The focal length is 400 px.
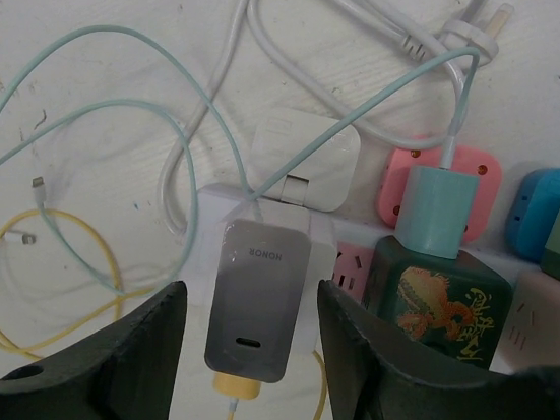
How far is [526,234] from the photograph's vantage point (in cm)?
23.5

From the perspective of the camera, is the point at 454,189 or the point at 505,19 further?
the point at 505,19

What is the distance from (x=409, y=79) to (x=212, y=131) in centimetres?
12.9

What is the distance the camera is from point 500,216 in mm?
257

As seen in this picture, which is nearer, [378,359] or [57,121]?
[378,359]

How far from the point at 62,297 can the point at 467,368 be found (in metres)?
0.31

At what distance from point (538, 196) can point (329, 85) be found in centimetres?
14.0

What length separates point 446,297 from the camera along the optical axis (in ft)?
0.60

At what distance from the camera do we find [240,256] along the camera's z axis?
0.495 ft

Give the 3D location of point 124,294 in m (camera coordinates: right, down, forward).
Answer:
(-0.117, 0.064, 0.295)

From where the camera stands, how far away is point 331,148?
0.26 m

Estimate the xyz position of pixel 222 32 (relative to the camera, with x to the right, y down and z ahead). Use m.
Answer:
(-0.037, -0.114, 0.256)

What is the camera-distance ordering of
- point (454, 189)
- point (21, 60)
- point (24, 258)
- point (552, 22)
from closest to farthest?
1. point (454, 189)
2. point (552, 22)
3. point (21, 60)
4. point (24, 258)

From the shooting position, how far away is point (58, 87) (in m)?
0.27

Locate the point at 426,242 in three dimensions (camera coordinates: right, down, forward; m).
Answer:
(0.073, 0.016, 0.197)

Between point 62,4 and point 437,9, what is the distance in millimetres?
242

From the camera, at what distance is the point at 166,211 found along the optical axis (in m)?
0.28

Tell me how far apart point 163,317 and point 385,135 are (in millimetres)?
190

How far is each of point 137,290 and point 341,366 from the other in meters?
0.23

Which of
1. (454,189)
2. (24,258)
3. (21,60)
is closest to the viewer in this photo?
(454,189)

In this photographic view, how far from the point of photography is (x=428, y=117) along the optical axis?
251 mm

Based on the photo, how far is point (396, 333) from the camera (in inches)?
3.68

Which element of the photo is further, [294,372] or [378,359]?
[294,372]
